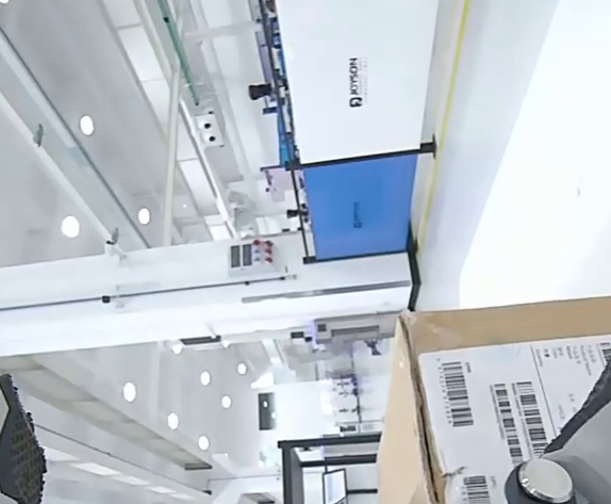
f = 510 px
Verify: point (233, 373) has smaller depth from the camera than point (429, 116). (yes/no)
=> No
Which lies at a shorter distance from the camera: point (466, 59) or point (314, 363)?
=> It looks like point (466, 59) is nearer.
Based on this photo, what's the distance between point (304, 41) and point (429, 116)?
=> Roughly 3.5 feet in a straight line.
